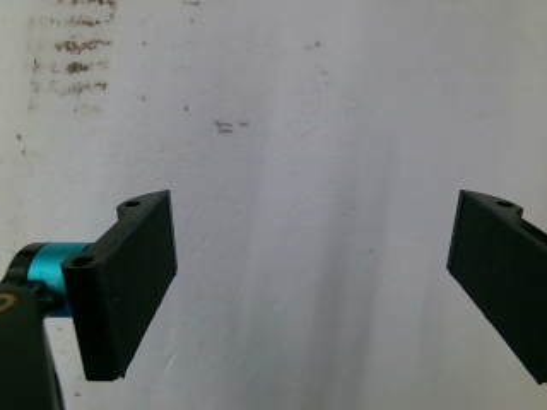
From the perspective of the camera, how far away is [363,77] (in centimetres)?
17.8

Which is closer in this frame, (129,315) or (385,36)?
(129,315)

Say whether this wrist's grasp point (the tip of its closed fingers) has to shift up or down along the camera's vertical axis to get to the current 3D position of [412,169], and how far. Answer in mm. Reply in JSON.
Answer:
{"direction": "up", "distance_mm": 23}

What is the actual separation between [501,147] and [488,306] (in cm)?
11.0

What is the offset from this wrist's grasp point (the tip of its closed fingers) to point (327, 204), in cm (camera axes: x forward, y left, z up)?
(6.2, -1.3, 0.7)

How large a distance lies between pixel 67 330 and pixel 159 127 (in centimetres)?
10.7

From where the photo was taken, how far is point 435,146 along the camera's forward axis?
174 millimetres

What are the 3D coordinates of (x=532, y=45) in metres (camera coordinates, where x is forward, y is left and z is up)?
(0.175, -0.125, 0.077)

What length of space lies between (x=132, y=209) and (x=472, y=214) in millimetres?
91

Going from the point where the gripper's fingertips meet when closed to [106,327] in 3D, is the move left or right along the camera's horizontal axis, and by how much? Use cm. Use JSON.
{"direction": "left", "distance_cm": 4.4}

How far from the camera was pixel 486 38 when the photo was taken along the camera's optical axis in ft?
0.58

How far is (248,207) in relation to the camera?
17.6 centimetres

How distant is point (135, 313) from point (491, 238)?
8.7cm

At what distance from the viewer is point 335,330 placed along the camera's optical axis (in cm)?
17.0

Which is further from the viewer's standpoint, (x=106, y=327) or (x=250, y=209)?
(x=250, y=209)

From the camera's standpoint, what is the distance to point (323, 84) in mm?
179

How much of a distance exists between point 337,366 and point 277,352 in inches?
1.10

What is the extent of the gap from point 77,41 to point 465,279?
20.3 centimetres

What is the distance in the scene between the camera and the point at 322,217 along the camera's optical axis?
0.572 feet

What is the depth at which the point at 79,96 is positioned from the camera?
18.5 centimetres

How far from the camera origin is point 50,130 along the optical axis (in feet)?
0.60

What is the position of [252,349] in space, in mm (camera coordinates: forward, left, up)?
(172, 10, -67)

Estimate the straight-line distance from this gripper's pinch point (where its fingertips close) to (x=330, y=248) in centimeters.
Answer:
6.4

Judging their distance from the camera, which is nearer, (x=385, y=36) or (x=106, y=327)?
(x=106, y=327)

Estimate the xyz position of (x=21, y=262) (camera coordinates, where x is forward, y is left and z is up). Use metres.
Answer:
(0.080, 0.054, -0.012)
